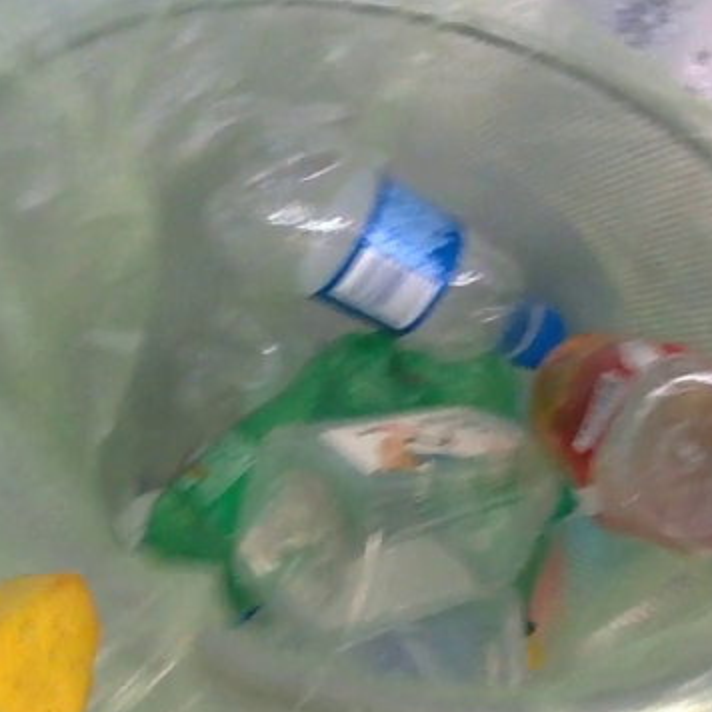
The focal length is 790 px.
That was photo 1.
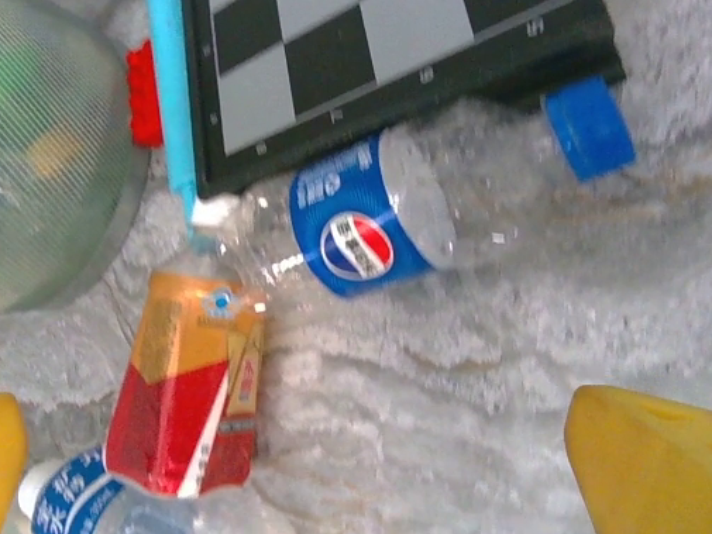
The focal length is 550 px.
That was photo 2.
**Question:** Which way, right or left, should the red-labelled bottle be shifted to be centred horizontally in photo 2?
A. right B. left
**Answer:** A

